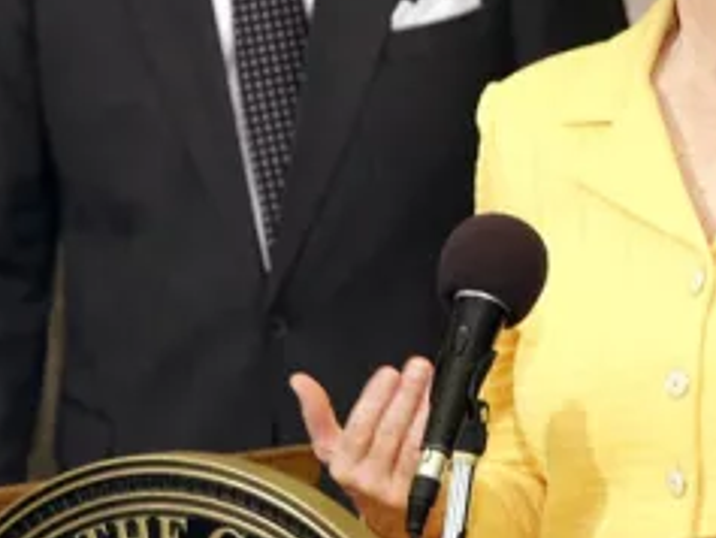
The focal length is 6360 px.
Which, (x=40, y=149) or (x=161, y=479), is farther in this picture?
(x=40, y=149)

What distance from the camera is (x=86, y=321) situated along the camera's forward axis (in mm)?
6222

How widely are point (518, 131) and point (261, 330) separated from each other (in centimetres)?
174

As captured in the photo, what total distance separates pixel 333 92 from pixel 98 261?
0.30m

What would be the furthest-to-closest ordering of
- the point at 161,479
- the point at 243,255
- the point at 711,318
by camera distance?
the point at 243,255 > the point at 711,318 > the point at 161,479

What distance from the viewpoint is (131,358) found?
6.14 metres

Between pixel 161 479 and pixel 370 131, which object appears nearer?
pixel 161 479

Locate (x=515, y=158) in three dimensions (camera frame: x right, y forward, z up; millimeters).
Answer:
(107, 4354, 75)

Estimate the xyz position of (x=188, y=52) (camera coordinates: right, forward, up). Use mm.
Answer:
(-164, 6167, 209)

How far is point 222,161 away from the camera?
6113 millimetres

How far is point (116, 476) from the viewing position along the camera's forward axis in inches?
126

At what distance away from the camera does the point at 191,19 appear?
619 centimetres

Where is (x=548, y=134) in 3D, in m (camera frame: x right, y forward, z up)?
(0.13, 4.33, 0.09)

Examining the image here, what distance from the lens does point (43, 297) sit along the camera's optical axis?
6.38 m

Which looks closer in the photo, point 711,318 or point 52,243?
point 711,318

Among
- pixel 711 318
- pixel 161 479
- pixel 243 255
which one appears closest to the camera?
pixel 161 479

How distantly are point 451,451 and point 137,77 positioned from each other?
2.93 m

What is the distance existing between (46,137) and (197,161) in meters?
0.27

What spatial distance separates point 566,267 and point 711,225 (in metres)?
0.10

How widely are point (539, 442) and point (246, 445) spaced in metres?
1.97

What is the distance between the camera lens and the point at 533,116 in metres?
4.36

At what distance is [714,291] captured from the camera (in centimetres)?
406

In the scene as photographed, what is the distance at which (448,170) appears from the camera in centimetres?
620
